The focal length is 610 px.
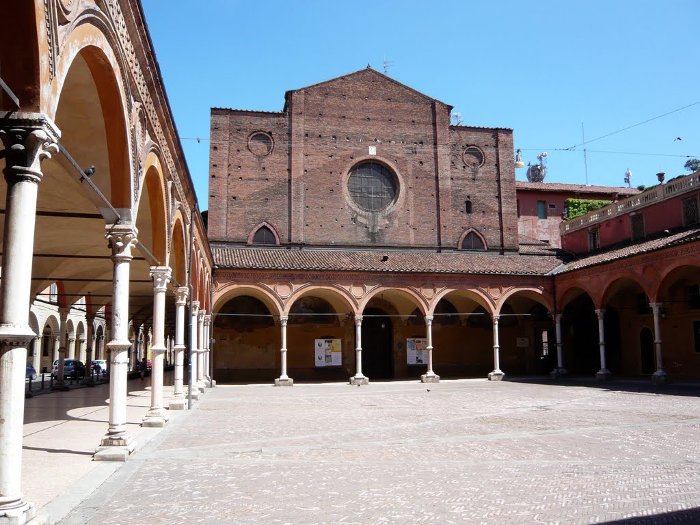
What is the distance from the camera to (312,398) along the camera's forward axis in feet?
64.7

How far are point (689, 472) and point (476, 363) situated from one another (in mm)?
24110

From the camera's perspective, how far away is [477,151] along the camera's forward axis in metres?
34.6

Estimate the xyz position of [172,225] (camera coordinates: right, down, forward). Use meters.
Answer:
(-3.44, -0.72, 11.92)

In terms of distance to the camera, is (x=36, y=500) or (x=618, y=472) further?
(x=618, y=472)

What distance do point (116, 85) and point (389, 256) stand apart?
2376 cm

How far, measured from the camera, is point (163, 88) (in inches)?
374

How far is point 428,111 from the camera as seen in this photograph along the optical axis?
3394 cm

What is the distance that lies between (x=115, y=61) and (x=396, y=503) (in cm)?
552

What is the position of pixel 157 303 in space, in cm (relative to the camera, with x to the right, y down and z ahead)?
(-373, 79, 1193)

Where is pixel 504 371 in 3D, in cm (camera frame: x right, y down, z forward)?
(792, 560, 3158)

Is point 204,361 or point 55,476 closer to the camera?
point 55,476

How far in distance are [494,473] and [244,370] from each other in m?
22.1

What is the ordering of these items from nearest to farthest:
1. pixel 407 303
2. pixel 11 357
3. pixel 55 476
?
pixel 11 357 → pixel 55 476 → pixel 407 303

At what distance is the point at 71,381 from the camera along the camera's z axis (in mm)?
24672

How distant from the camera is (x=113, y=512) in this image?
5633mm

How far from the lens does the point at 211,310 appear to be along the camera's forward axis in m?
24.7

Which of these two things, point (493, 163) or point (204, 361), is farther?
point (493, 163)

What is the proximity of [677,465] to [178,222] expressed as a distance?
1031 centimetres

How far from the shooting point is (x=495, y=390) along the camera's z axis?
72.4ft

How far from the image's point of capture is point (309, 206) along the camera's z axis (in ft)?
102

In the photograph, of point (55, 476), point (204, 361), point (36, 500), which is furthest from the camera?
point (204, 361)

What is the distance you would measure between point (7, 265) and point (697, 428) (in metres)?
11.6
